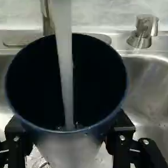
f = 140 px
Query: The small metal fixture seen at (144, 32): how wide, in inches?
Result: 1.7 inches
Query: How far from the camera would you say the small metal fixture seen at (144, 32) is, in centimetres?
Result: 28.8 centimetres
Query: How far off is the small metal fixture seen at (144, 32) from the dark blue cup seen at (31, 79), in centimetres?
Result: 26.8 centimetres
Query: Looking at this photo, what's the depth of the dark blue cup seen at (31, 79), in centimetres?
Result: 12.9 centimetres
